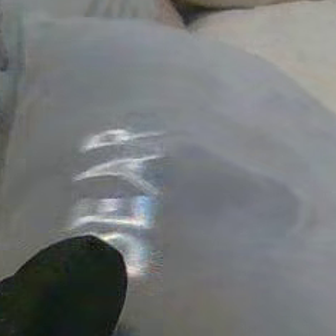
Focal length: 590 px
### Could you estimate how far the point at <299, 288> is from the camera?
That's 15.0 cm.

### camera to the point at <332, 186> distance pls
20.7 cm from the camera.

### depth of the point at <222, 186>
Roughly 17.6 cm.

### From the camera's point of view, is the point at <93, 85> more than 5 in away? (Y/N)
Y.

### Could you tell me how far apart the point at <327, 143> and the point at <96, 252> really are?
They're about 16.9 cm apart.

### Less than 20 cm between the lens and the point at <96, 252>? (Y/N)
Y.

